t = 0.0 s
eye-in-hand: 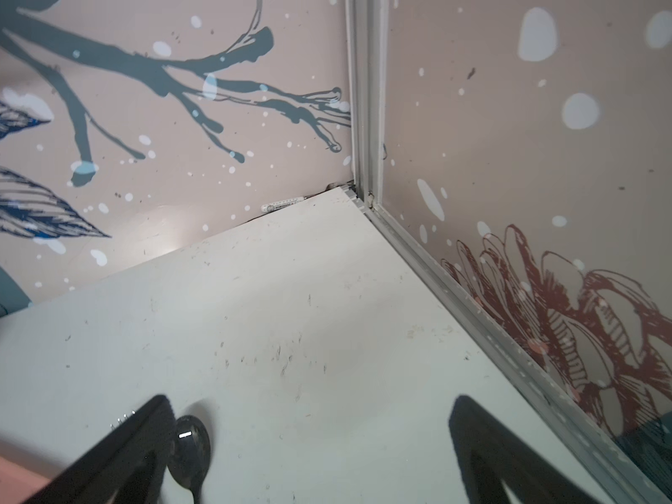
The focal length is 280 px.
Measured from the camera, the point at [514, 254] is 333 mm away.
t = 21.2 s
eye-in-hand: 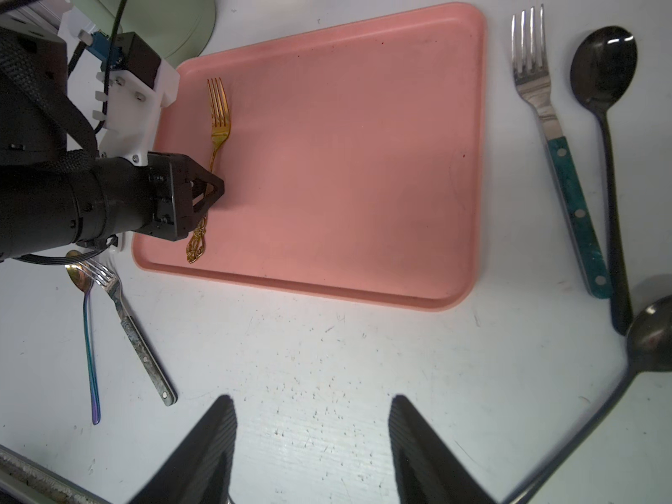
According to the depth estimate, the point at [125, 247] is 350 mm from the camera.
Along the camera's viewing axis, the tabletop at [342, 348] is 259 mm out.
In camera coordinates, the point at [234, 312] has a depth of 293 mm.
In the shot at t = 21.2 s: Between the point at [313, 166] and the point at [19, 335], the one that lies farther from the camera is the point at [19, 335].
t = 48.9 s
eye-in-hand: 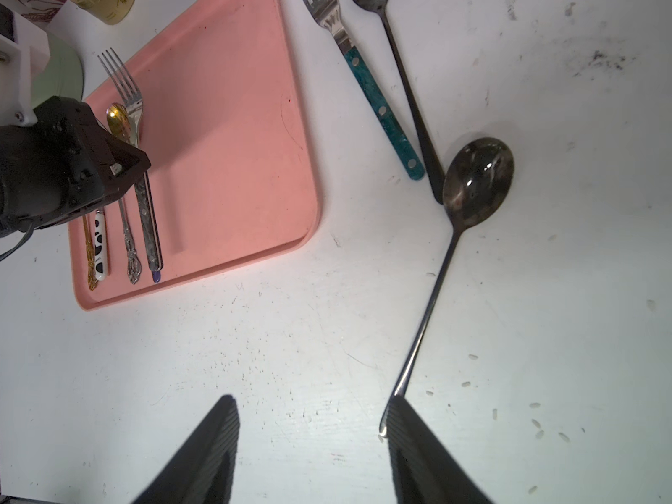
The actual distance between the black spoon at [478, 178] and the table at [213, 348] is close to 278 mm.
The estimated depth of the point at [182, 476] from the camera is 59 mm.
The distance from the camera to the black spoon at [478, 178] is 189 mm.
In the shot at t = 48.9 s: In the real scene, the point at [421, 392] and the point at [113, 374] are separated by 379 mm, point to point.
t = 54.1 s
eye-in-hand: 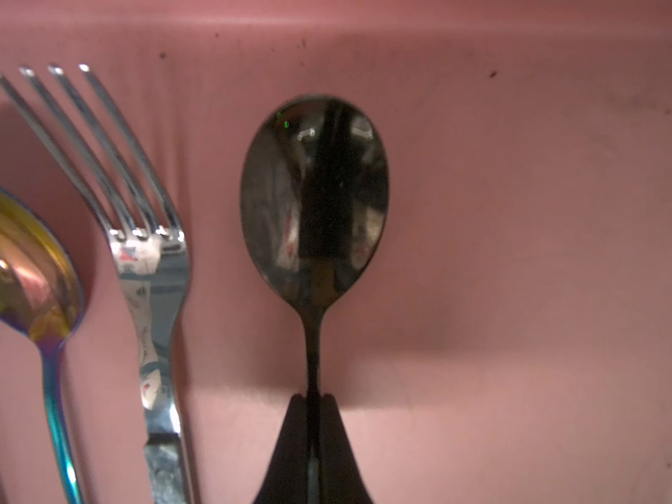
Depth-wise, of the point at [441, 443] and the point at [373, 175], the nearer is the point at [373, 175].
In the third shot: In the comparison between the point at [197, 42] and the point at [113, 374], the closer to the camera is the point at [197, 42].
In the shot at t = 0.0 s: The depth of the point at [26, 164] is 327 mm.
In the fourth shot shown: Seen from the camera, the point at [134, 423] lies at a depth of 98 mm.
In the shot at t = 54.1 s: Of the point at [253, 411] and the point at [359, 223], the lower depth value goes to the point at [359, 223].
